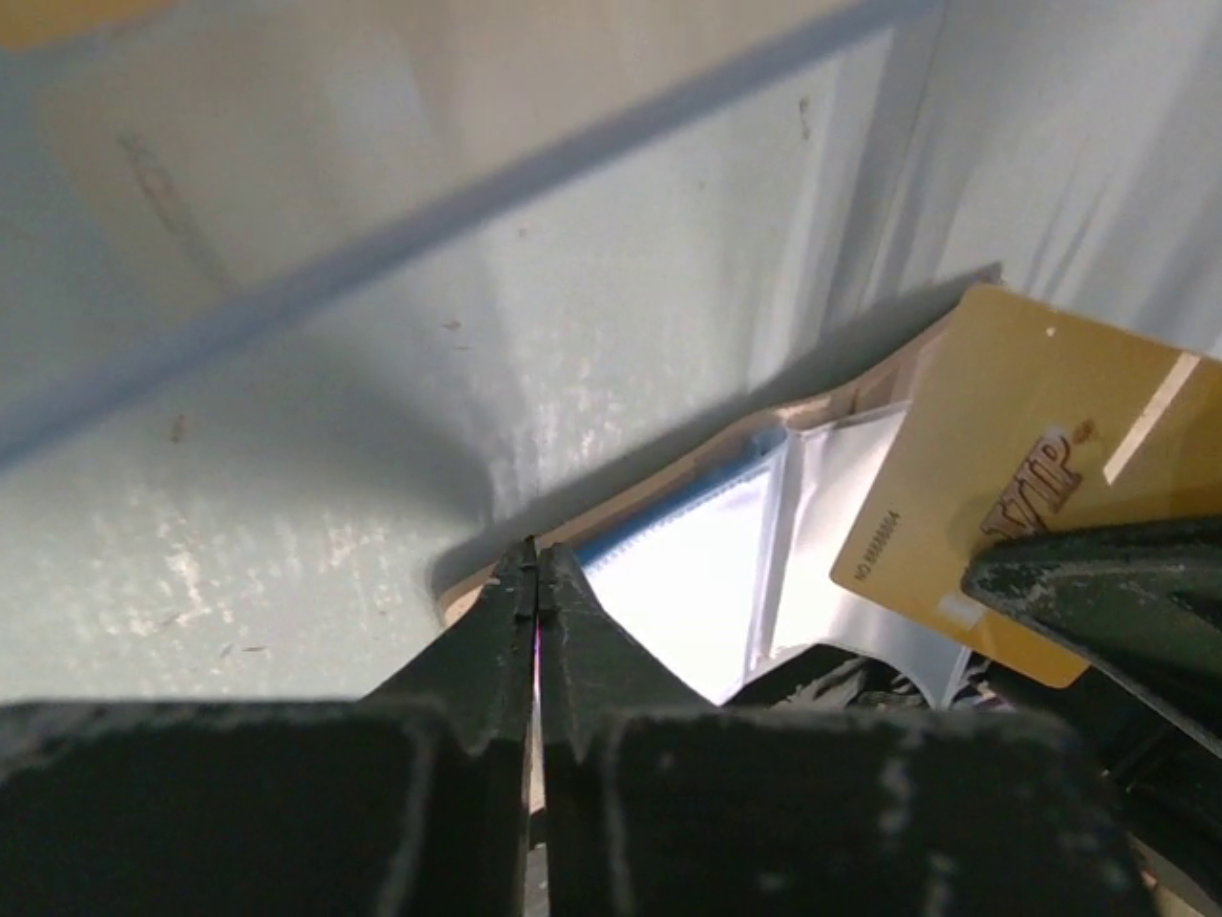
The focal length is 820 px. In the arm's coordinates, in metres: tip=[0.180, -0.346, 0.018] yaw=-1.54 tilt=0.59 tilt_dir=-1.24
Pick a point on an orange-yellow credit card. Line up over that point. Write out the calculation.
Orange-yellow credit card: at (1079, 428)
Going straight down, the gripper lands at: (512, 532)
Gap right in the picture ≈ 0.084 m
Gap up in the picture ≈ 0.022 m
Picture right, in the arm's axes = (cos(yaw), sin(yaw)) = (cos(-1.54), sin(-1.54)) = (0.031, -1.000)
Picture up, in the arm's axes = (-sin(yaw), cos(yaw)) = (1.000, 0.031)
Move = gap right · picture right + gap up · picture up = 0.084 · (0.031, -1.000) + 0.022 · (1.000, 0.031) = (0.025, -0.083) m
Target = tip + move = (0.180, -0.346) + (0.025, -0.083) = (0.205, -0.429) m
Length of the move = √(0.025² + (-0.083)²) = 0.087 m
Already lined up (within 0.02 m)? 0.087 ≥ 0.02, so no
